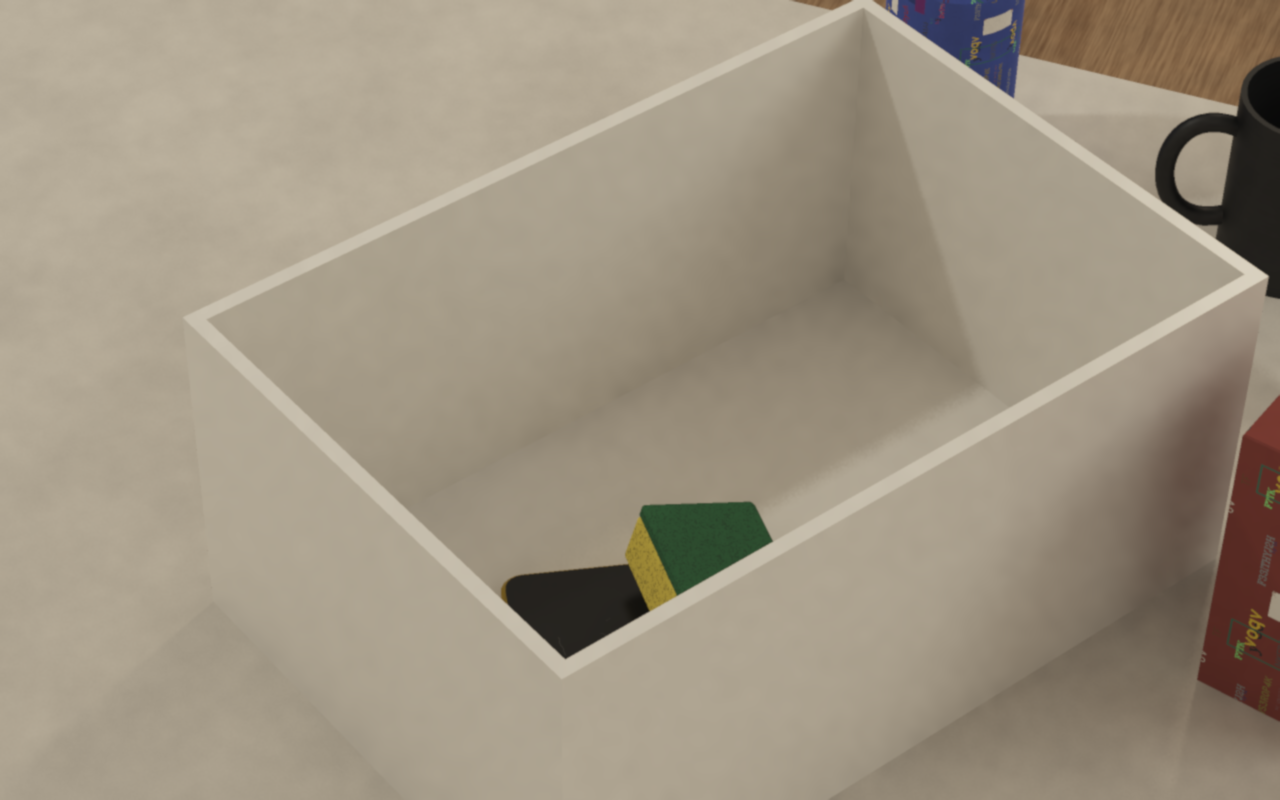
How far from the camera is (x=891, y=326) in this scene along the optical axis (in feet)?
5.308

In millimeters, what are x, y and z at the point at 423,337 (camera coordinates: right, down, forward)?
(-97, -28, 1458)

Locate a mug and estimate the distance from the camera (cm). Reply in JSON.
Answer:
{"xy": [1246, 176], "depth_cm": 161.1}

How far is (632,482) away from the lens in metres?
1.533

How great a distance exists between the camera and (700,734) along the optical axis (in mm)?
1298

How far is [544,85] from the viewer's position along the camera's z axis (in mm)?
1766

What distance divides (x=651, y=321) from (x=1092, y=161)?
0.773ft

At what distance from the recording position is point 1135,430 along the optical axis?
1.389 m

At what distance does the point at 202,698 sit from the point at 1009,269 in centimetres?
42.3

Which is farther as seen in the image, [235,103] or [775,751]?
[235,103]

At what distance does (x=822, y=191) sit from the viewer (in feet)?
5.221

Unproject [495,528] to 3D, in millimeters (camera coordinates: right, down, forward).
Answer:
(-67, 59, 1509)

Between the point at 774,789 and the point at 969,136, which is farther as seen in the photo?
the point at 969,136

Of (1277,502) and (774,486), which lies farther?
(774,486)

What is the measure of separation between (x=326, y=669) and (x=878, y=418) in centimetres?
31.9

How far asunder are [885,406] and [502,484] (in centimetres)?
19.2

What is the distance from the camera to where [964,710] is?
1.429 m

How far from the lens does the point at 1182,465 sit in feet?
4.704
